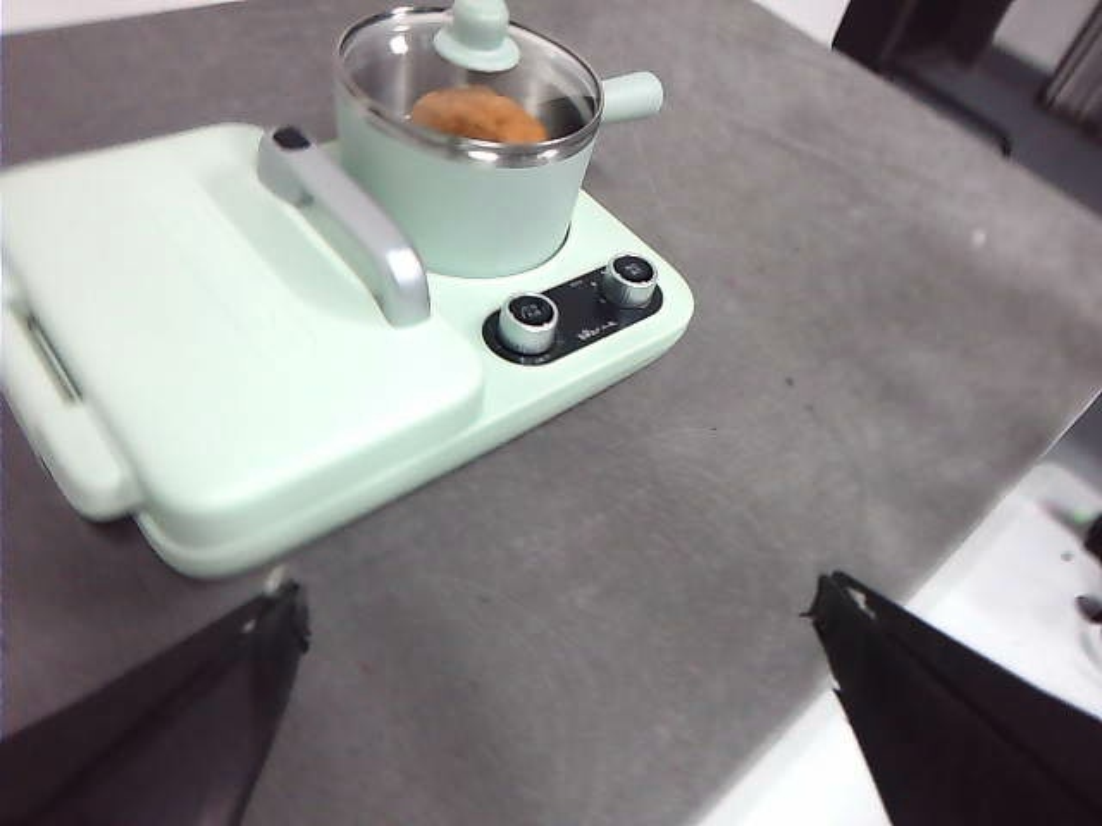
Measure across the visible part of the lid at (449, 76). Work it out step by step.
Real size ≈ 15.8 cm
Edges: (343, 35), (593, 132)
Size in pixels = √((593 − 343)² + (132 − 35)²) = 268 px
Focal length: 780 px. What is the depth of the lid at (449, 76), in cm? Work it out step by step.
Depth = focal length × real size / size in pixels = 780 × 15.8 / 268 = 46.0 cm
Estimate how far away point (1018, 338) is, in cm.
66.6
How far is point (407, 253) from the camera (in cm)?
38.0
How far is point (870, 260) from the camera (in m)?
0.695
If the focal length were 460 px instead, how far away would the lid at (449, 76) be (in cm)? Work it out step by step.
Depth = focal length × real size / size in pixels = 460 × 15.8 / 268 = 27.1 cm
